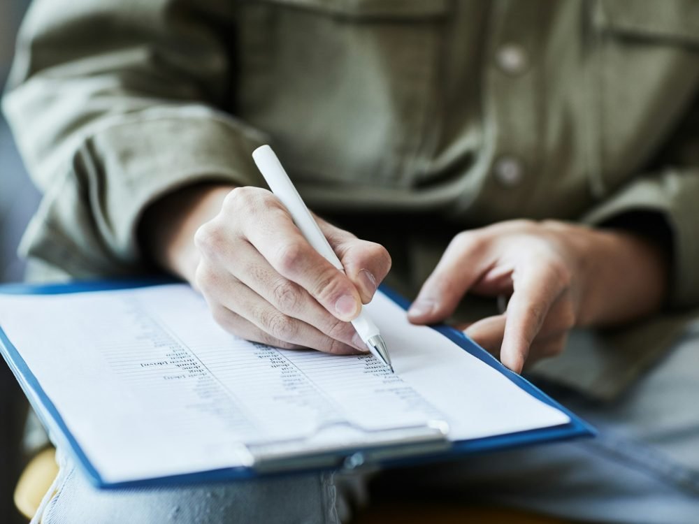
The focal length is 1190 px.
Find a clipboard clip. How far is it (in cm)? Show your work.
Location: (349, 449)
Edge pixels: (246, 460), (447, 438)
Size in the image = √((447 - 246)² + (460 - 438)²) = 202 px
Physical size ≈ 9.0 cm
Depth = focal length · physical size / size in the image = 1190 · 9.0 / 202 = 53.0 cm
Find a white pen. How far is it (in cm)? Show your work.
Location: (315, 239)
Edge pixels: (258, 147), (393, 369)
Size in the image = √((393 - 258)² + (369 - 147)²) = 260 px
Physical size ≈ 13.9 cm
Depth = focal length · physical size / size in the image = 1190 · 13.9 / 260 = 63.6 cm
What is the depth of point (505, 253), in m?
0.736
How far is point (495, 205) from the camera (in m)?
0.904
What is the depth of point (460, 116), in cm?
92.0
